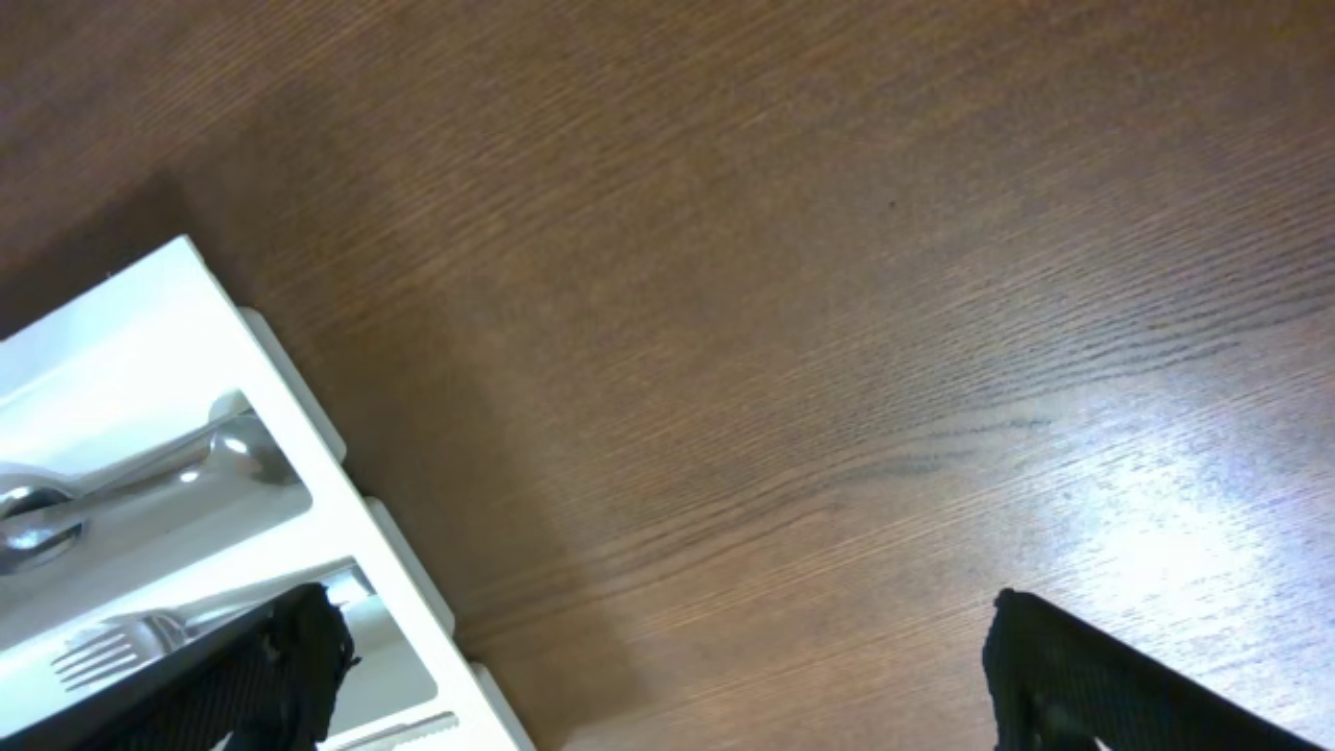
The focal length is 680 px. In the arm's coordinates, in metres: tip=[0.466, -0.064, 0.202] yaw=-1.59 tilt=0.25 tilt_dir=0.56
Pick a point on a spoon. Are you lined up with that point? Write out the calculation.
Spoon: at (243, 455)
Where the gripper would land: (730, 348)
Error right in the image ≈ -0.247 m
Error up in the image ≈ -0.064 m
Image right, in the arm's axes = (cos(yaw), sin(yaw)) = (cos(-1.59), sin(-1.59)) = (-0.019, -1.000)
Image up, in the arm's axes = (-sin(yaw), cos(yaw)) = (1.000, -0.019)
Move = error right * image right + error up * image up = -0.247 * (-0.019, -1.000) + (-0.064) * (1.000, -0.019) = (-0.059, 0.248) m
Goal = tip + move = (0.466, -0.064) + (-0.059, 0.248) = (0.407, 0.184) m
Distance to move = sqrt((-0.059)^2 + 0.248^2) = 0.255 m
Lined up (within 0.02 m)? 0.255 >= 0.02, so no
